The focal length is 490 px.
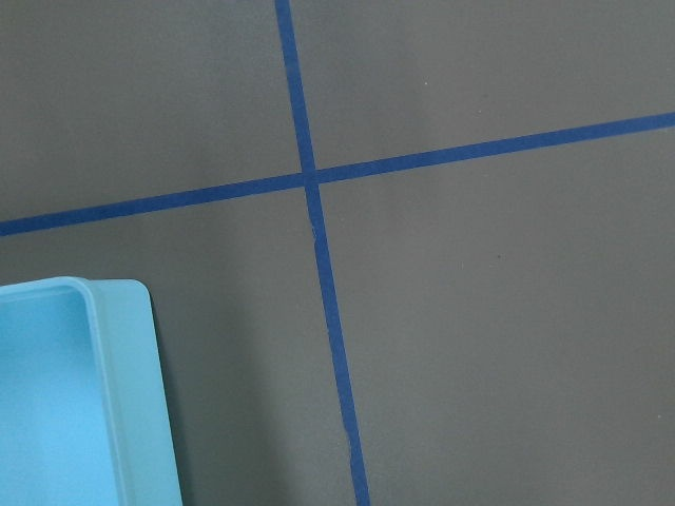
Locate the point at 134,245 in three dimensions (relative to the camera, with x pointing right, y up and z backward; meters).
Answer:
(-0.146, 0.004, -0.349)

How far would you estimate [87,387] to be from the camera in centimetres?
34.7

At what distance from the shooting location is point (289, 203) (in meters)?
0.352

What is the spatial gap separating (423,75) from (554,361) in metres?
0.232

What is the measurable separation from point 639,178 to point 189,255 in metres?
0.336

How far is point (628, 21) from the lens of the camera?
357 millimetres

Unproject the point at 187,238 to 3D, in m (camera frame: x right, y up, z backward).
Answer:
(-0.108, 0.009, -0.350)

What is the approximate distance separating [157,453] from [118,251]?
0.141 meters

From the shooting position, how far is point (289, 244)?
35.3 centimetres

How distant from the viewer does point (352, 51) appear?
0.351 metres

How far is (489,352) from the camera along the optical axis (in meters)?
0.360

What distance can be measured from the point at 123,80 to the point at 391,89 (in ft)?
0.628

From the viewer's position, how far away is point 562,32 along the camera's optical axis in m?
0.355

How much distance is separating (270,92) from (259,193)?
0.073m

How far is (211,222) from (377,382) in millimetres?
167

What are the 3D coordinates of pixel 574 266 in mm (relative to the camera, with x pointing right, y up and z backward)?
(175, -11, -360)

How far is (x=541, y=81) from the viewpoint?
1.168 feet

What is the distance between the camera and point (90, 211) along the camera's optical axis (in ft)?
1.139
